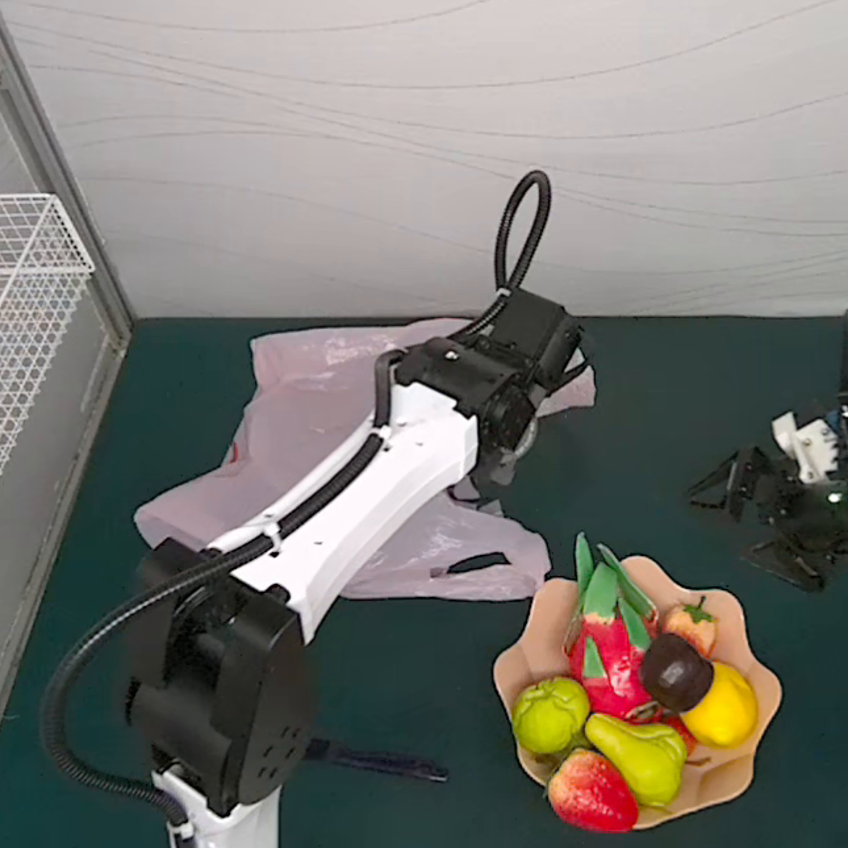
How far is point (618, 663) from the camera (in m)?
0.844
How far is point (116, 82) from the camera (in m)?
1.012
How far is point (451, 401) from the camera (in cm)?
61.2
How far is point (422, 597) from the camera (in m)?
0.934
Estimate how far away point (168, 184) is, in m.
1.121
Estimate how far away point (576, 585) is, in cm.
92.4
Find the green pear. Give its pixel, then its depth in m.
(650, 759), 0.804 m
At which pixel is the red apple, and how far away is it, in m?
(584, 785), 0.770 m
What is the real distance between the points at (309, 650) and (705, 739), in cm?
45.5
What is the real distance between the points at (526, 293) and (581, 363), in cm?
7.0
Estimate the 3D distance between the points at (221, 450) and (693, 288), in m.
0.614
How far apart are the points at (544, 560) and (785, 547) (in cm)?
24.1
